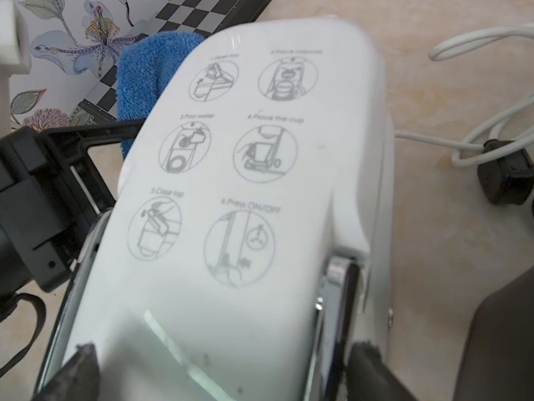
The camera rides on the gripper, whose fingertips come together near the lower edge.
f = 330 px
- the blue cloth seen at (x=151, y=59) horizontal side vs hand: left
- camera depth of the black plug seen at (x=508, y=176): 26.0 centimetres
- the blue cloth seen at (x=151, y=59) forward offset from the fingertips along the tool axis: 13.8 centimetres
- the blue cloth seen at (x=151, y=59) offset above or below gripper aim (wrist camera): up 5.8 centimetres
